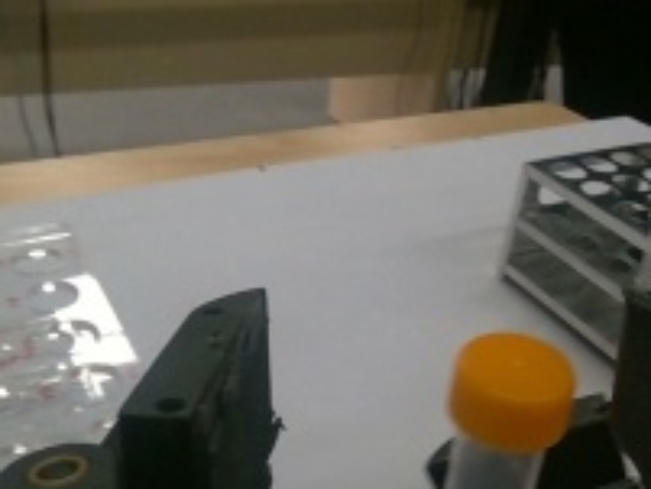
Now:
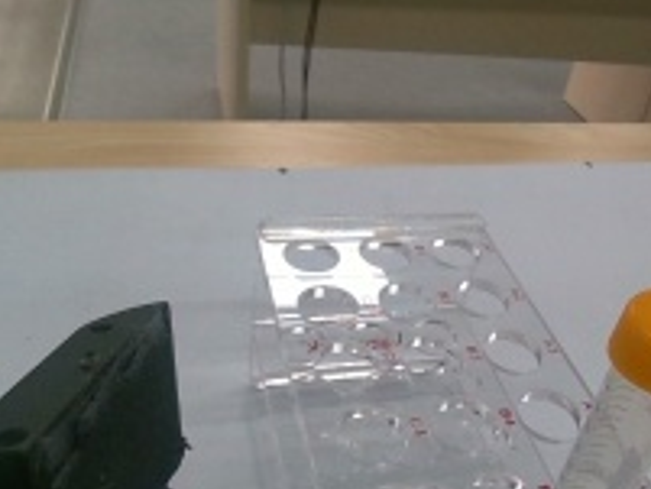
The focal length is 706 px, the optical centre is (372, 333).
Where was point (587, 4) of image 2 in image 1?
[321, 24]
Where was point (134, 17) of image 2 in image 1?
out of view
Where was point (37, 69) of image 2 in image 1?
out of view
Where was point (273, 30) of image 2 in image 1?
[6, 82]
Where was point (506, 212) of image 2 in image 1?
[175, 222]
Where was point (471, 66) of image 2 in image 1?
[234, 94]
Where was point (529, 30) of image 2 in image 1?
[271, 54]
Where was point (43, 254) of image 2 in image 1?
out of view
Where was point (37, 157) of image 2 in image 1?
out of view
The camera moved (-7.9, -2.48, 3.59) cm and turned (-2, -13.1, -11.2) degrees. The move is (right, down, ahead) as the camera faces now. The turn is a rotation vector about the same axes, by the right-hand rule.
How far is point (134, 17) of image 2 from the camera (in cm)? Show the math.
In image 1: out of view, so can't triangulate
Depth by eye ≈ 250.8 cm
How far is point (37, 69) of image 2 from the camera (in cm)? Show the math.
In image 1: out of view, so can't triangulate
Depth by eye ≈ 208.2 cm
